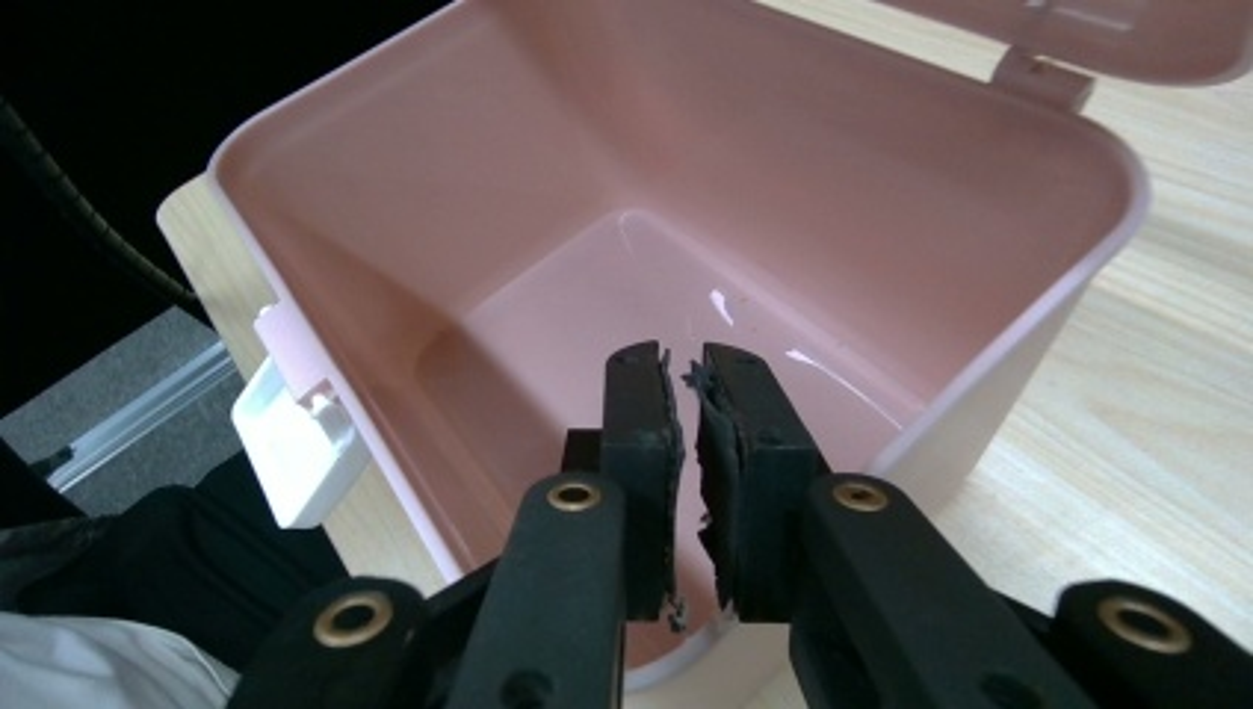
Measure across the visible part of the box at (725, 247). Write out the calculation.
Physical size ≈ 19.1 cm
Opposite edges: (260, 319), (1145, 183)
Apparent size = sqrt((1145 - 260)^2 + (319 - 183)^2) = 895 px
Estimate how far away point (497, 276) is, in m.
0.31
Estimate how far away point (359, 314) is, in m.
0.27
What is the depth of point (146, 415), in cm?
117.3
